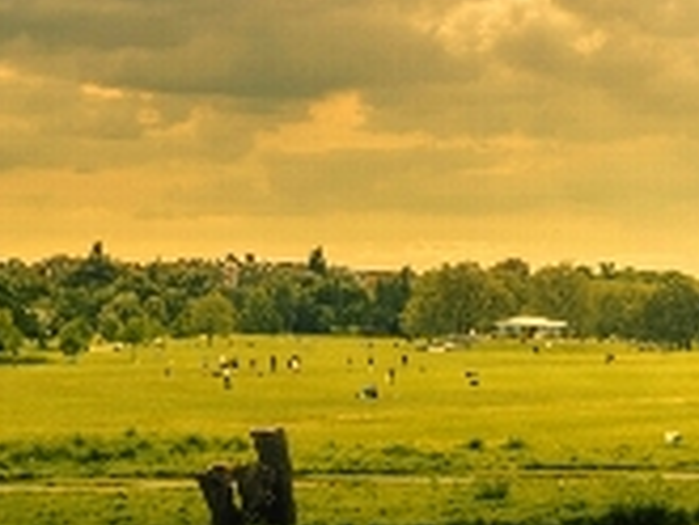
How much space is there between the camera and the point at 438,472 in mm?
49257

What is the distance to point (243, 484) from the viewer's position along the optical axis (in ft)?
117

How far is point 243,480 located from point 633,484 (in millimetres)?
10266

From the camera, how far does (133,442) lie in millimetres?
57075

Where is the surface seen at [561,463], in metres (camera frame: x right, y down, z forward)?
(5.23, 4.90, 51.86)

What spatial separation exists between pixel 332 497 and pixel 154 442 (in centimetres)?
1947

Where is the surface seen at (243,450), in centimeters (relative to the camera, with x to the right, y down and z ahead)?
(-275, 509, 5839)

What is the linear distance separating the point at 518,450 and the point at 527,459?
13.4 feet

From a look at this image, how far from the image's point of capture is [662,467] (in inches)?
1992

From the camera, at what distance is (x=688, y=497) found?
3921cm

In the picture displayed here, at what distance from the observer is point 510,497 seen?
131 feet

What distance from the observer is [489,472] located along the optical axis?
161ft

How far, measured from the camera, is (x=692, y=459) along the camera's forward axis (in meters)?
53.3

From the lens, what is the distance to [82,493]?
42709 mm

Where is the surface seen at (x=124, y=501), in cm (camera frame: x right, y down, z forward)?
(-404, 439, 3996)
